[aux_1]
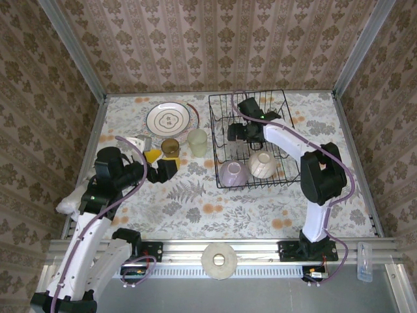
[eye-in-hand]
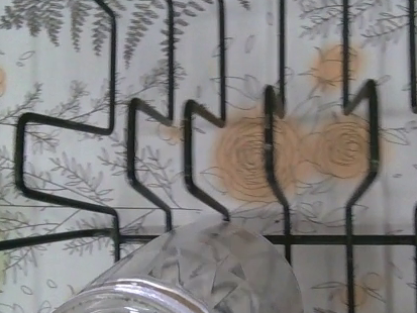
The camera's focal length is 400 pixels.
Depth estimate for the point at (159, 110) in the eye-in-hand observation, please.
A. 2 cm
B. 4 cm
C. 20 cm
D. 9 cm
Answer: C
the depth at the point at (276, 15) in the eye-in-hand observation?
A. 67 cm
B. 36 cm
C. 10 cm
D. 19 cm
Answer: D
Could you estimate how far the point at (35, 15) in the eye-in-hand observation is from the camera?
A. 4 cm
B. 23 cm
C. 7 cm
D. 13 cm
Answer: B
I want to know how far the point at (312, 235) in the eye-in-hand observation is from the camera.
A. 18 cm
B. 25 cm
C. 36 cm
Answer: A
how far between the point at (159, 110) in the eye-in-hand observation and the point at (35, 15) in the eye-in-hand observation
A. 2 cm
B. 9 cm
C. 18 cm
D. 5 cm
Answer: B
